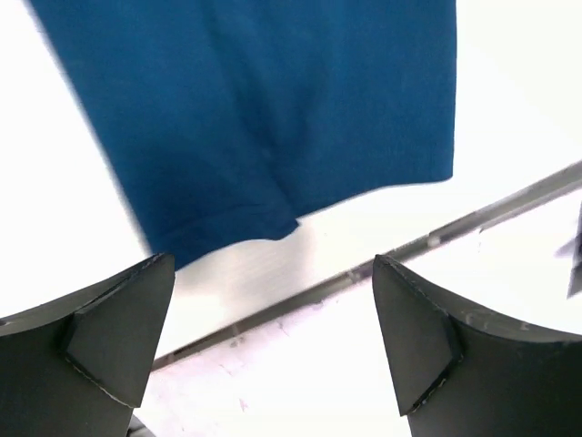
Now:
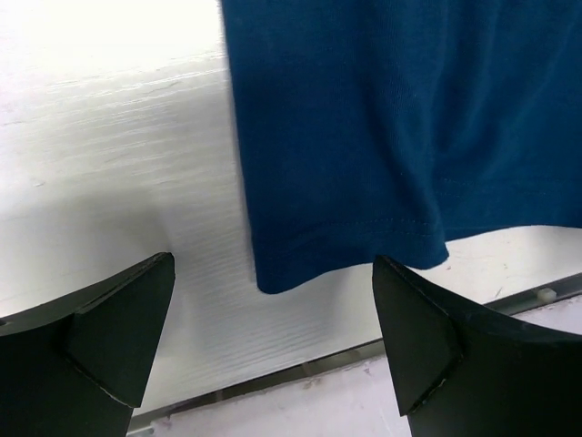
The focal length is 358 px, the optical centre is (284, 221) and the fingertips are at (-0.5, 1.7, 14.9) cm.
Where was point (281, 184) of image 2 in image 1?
[151, 193]
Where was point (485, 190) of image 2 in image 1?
[319, 170]
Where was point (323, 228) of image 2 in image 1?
[195, 221]
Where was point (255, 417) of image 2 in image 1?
[201, 374]
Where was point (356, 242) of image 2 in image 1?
[225, 228]
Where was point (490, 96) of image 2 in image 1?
[292, 101]
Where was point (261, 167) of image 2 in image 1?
[132, 184]
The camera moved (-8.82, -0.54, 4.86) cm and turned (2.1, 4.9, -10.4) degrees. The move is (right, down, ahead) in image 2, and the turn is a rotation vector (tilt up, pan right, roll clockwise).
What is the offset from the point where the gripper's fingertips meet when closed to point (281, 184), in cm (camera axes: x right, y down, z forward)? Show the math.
Same point in image 1: (151, 193)
Lens distortion: small
Corrected for the turn = (151, 193) rotated by (-2.1, -4.9, 10.4) degrees = (122, 178)
Disparity in x = 122 - 281 = -159 px
Pixels from centre = 122 - 284 = -162 px
Depth = (focal length * move right - pixels from centre * move ahead) / disparity = (358 * (-8.82) - (-162) * 4.86) / (-159) = (-3157.56 - (-787.32)) / (-159) = -2370.24 / (-159) = 14.9 cm
Right of the camera = (x - centre x) * depth / focal length = (281 - 284) * 14.9 / 358 = -0.1 cm
Down from the camera = (y - centre y) * depth / focal length = (184 - 221) * 14.9 / 358 = -1.5 cm
Offset = (right, down, depth) - fingertips = (-0.1, -1.5, 14.9) - (-0.5, 1.7, 14.9) = (0.4, -3.2, 0.0) cm
Between the fingers? no
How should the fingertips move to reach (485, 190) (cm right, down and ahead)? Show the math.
Same point in image 1: (319, 170)
Lens distortion: small
Corrected for the turn = (319, 170) rotated by (-2.1, -4.9, 10.4) degrees = (296, 188)
Disparity in x = 296 - 485 = -189 px
Pixels from centre = 296 - 284 = 12 px
Depth = (focal length * move right - pixels from centre * move ahead) / disparity = (358 * (-8.82) - 12 * 4.86) / (-189) = (-3157.56 - 58.32) / (-189) = -3215.88 / (-189) = 17.0 cm
Right of the camera = (x - centre x) * depth / focal length = (485 - 284) * 17.0 / 358 = 9.5 cm
Down from the camera = (y - centre y) * depth / focal length = (190 - 221) * 17.0 / 358 = -1.5 cm
Offset = (right, down, depth) - fingertips = (9.5, -1.5, 17.0) - (-0.5, 1.7, 14.9) = (10.0, -3.2, 2.1) cm
Between the fingers? no
